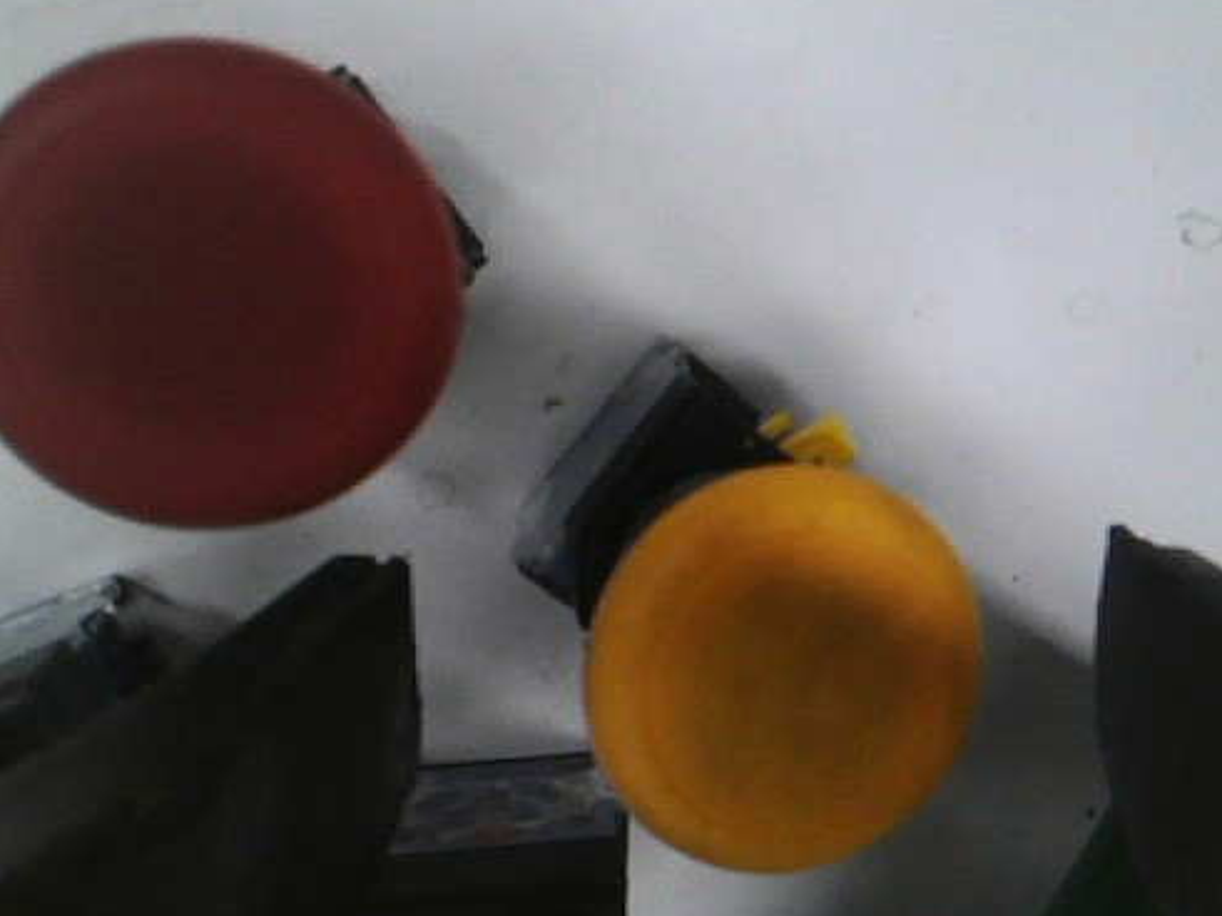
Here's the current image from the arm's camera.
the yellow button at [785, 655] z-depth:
4.4 in
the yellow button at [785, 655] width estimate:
1.5 in
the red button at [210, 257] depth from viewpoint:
3.7 in
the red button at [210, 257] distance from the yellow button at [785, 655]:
2.3 in
